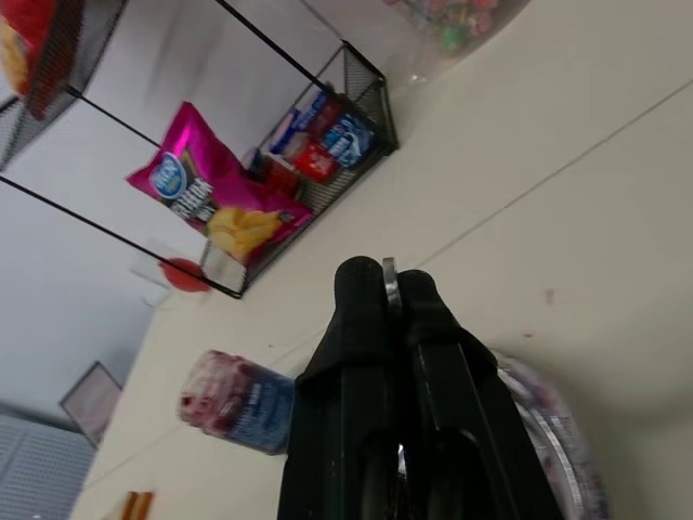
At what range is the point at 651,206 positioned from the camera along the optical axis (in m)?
0.189

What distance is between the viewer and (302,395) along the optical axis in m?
0.067

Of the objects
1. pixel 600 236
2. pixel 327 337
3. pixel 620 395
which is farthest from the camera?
pixel 600 236

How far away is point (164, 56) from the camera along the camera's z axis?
59.5cm

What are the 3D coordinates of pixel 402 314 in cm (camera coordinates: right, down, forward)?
(1.1, 1.0, 8.1)

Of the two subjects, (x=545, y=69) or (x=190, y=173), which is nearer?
(x=545, y=69)

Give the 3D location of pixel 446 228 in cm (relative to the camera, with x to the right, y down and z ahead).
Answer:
(7.3, -2.3, 29.9)

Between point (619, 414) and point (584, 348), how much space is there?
0.102 ft

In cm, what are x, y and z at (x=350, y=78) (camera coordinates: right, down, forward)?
(0.9, -20.8, 48.4)

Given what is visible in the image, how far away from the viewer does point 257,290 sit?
0.534 m

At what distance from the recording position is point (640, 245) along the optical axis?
18.4 cm

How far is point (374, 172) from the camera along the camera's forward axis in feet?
1.437

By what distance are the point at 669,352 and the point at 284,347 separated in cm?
30.8

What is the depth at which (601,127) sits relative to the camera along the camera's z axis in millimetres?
236

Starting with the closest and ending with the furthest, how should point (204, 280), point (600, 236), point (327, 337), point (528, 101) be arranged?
point (327, 337) → point (600, 236) → point (528, 101) → point (204, 280)

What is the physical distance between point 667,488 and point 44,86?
548 mm

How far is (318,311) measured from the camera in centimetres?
38.5

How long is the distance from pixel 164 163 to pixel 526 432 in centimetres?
50.3

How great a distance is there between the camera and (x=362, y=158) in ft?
1.421

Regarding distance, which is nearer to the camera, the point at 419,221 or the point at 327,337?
the point at 327,337

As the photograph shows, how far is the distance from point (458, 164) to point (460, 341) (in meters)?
0.280

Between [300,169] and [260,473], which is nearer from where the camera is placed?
[260,473]

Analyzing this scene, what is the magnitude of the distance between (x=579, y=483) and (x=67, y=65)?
553 mm
